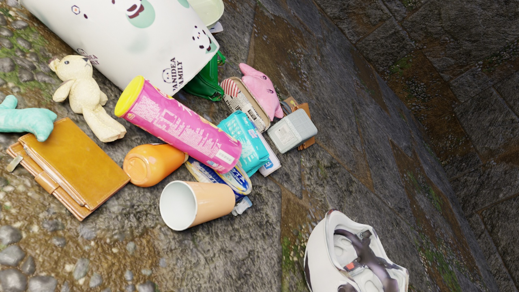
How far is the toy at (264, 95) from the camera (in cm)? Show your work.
Endpoints: (242, 63), (282, 117)
Real size ≈ 18.7 cm
Apparent size = √((282 − 242)² + (117 − 63)²) = 67 px
Focal length ≈ 370 px
Depth = focal length × real size / apparent size = 370 × 18.7 / 67 = 103.3 cm
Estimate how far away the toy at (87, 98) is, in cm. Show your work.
Endpoints: (63, 57), (108, 142)
Real size ≈ 14.9 cm
Apparent size = √((108 − 63)² + (142 − 57)²) = 96 px
Depth = focal length × real size / apparent size = 370 × 14.9 / 96 = 57.4 cm
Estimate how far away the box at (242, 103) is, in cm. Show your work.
Endpoints: (224, 79), (263, 132)
Real size ≈ 16.3 cm
Apparent size = √((263 − 224)² + (132 − 79)²) = 66 px
Depth = focal length × real size / apparent size = 370 × 16.3 / 66 = 91.4 cm
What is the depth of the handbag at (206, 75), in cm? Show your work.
Endpoints: (224, 55), (188, 93)
Real size ≈ 11.9 cm
Apparent size = √((224 − 188)² + (93 − 55)²) = 52 px
Depth = focal length × real size / apparent size = 370 × 11.9 / 52 = 84.7 cm
